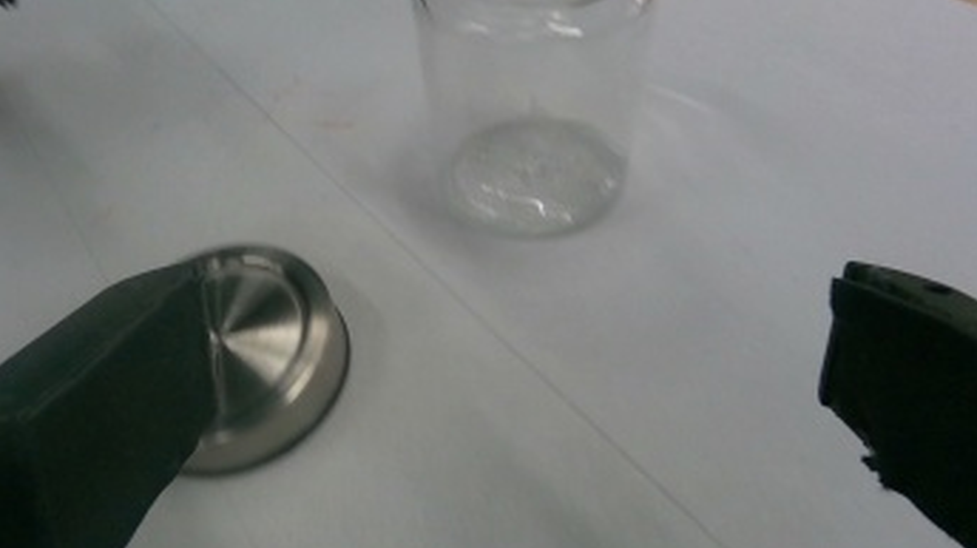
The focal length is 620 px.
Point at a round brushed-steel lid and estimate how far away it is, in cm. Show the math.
Pixel: (274, 322)
Edges: (265, 459), (273, 249)
Size in pixels = √((273 − 265)² + (459 − 249)²) = 210 px
Actual size ≈ 6.6 cm
Depth = focal length × actual size ÷ size in pixels = 620 × 6.6 ÷ 210 = 19.5 cm
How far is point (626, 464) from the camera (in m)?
0.171
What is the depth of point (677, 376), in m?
0.187
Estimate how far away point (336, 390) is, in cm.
19.0
